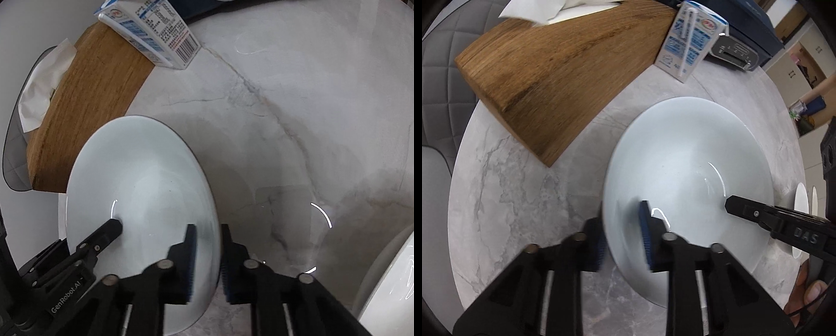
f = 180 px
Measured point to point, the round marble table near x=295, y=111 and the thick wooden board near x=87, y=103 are 22.1 centimeters apart.
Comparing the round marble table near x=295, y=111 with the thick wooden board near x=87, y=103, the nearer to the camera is the round marble table.
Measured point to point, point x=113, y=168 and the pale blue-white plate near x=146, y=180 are 3.4 centimeters apart.
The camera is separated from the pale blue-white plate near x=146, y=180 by 15.4 centimeters.
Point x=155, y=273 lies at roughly 6.6 centimeters from the camera.
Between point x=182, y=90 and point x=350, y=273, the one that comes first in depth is point x=350, y=273.
